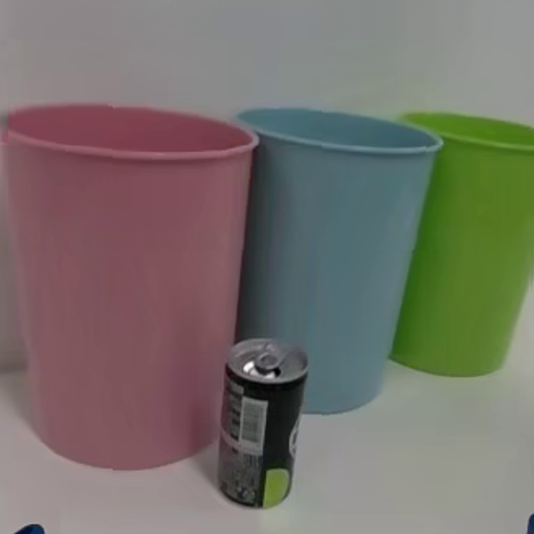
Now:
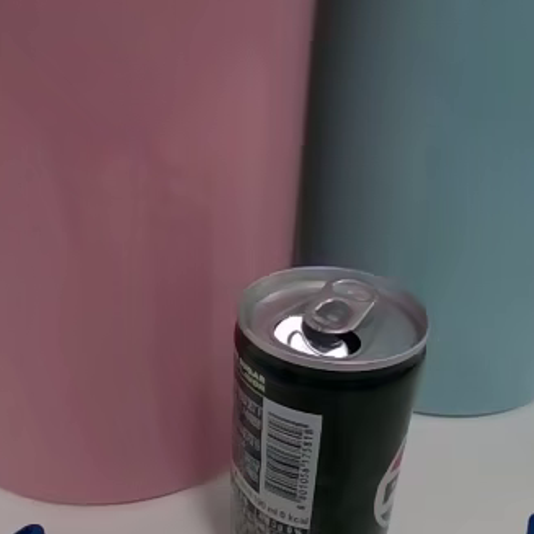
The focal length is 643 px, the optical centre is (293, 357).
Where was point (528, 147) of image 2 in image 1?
[350, 273]
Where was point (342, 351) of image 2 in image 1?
[272, 375]
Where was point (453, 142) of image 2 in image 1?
[314, 271]
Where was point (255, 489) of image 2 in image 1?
[236, 440]
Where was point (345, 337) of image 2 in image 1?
[273, 369]
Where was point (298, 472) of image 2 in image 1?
[257, 429]
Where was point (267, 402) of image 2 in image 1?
[244, 398]
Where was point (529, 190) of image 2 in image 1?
[353, 292]
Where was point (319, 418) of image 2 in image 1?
[266, 403]
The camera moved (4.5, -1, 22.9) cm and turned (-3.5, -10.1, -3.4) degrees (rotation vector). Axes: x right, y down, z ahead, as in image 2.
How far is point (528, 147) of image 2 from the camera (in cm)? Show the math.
Match in image 1: (350, 273)
Lens distortion: small
With the camera's turn undone = (350, 273) rotated by (3.5, 10.1, 3.4) degrees = (475, 236)
Parallax in y = 236 - 147 = 89 px
Pixels from centre = 236 - 357 = -121 px
Depth = (focal length * move down - pixels from centre * move ahead) / parallax = (643 * (-1) - (-121) * 22.9) / 89 = (-643 - (-2770.9)) / 89 = 2127.9 / 89 = 23.9 cm
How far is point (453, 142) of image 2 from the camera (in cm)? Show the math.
Match in image 1: (314, 271)
Lens distortion: small
With the camera's turn undone = (314, 271) rotated by (3.5, 10.1, 3.4) degrees = (437, 233)
Parallax in y = 233 - 142 = 91 px
Pixels from centre = 233 - 357 = -124 px
Depth = (focal length * move down - pixels from centre * move ahead) / parallax = (643 * (-1) - (-124) * 22.9) / 91 = (-643 - (-2839.6)) / 91 = 2196.6 / 91 = 24.1 cm
